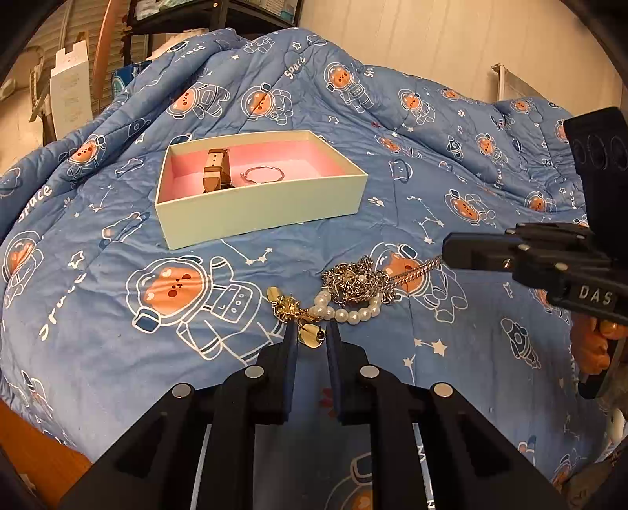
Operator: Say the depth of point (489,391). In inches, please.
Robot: 5.1 inches
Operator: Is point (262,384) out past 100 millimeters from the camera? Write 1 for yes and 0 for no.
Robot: 0
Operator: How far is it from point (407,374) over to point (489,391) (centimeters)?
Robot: 8.0 centimeters
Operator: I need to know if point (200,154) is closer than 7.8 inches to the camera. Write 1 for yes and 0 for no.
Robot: 0
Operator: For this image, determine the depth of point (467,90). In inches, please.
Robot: 34.6 inches
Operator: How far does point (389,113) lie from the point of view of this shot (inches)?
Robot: 18.2 inches
